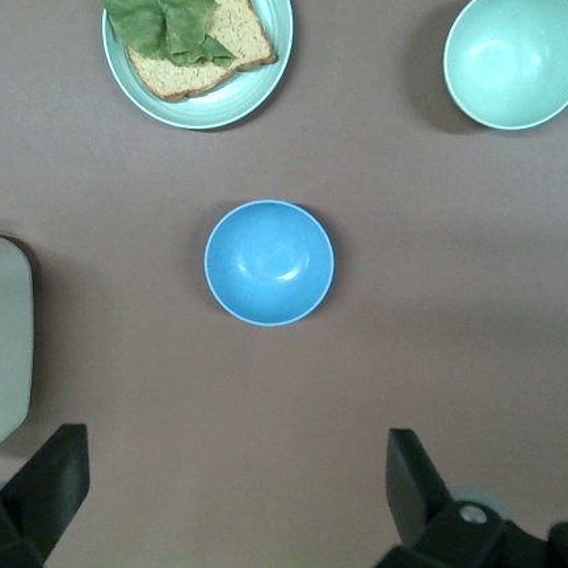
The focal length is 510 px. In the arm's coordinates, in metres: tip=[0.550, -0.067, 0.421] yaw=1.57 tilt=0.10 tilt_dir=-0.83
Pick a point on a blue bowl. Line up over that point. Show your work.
Blue bowl: at (268, 251)
Where the gripper would land: (288, 262)
Gap right in the picture ≈ -0.023 m
Gap up in the picture ≈ 0.012 m
Picture right, in the arm's axes = (cos(yaw), sin(yaw)) = (cos(1.57), sin(1.57)) = (0.001, 1.000)
Picture up, in the arm's axes = (-sin(yaw), cos(yaw)) = (-1.000, 0.001)
Move = gap right * picture right + gap up * picture up = -0.023 * (0.001, 1.000) + 0.012 * (-1.000, 0.001) = (-0.012, -0.023) m
Target = tip + move = (0.550, -0.067) + (-0.012, -0.023) = (0.538, -0.090) m
Distance to move = sqrt((-0.012)^2 + (-0.023)^2) = 0.026 m
Lined up before the move (within 0.02 m)? 0.026 >= 0.02, so no
